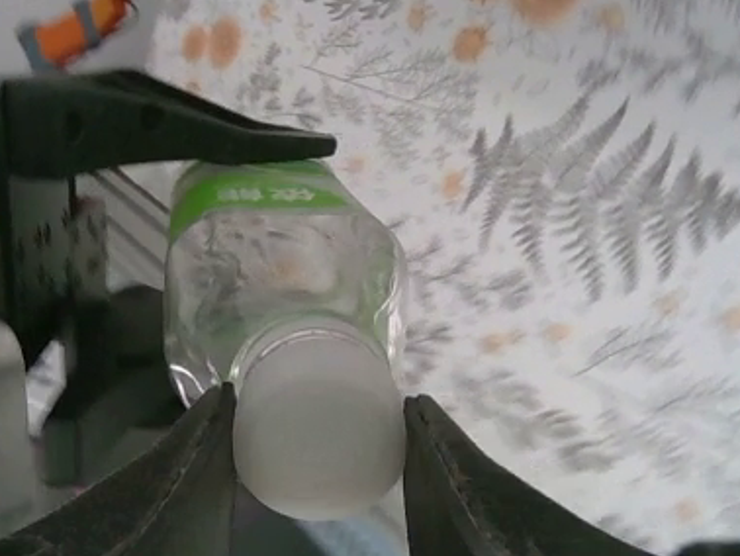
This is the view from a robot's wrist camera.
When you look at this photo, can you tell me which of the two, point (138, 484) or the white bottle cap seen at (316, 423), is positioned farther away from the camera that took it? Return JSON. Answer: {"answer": "white bottle cap seen at (316, 423)"}
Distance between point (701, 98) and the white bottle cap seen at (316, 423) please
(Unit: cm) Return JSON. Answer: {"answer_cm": 30.3}
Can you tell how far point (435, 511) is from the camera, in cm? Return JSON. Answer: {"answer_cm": 9.9}
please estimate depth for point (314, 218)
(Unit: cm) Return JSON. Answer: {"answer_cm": 18.7}
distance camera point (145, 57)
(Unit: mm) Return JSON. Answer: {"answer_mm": 754}
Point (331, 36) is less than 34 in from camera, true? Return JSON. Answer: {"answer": true}
